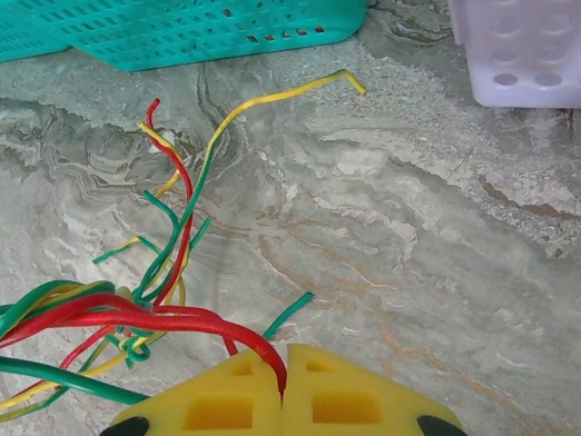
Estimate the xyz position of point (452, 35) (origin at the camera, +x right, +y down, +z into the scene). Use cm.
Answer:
(8.4, -9.5, 22.3)

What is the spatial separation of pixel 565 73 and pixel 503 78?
0.069ft

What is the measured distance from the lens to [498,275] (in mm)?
168

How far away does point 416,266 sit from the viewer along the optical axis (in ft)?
0.596

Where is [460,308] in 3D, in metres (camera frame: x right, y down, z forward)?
(0.065, 0.035, 0.169)

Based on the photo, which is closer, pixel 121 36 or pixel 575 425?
pixel 575 425

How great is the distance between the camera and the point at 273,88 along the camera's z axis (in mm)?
258

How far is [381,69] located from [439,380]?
15.6 centimetres

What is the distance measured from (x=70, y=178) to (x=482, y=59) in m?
0.268

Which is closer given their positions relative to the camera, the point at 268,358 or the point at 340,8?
the point at 268,358

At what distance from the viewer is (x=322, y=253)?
201 millimetres

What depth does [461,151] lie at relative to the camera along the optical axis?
195 mm

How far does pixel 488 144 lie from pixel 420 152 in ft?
0.094

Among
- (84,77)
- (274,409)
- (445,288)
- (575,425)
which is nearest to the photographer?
(274,409)

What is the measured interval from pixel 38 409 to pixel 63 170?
0.529 feet

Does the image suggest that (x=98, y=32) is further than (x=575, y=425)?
Yes

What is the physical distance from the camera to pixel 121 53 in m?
0.290

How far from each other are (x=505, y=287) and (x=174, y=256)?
0.519ft

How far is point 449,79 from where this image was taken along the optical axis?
8.38 inches

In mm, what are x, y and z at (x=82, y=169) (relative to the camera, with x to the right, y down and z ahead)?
(-146, -34, 299)

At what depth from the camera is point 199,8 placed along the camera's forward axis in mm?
225

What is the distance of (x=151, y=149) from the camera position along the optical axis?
27.9 cm

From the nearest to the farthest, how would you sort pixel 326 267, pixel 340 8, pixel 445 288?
pixel 445 288 < pixel 326 267 < pixel 340 8
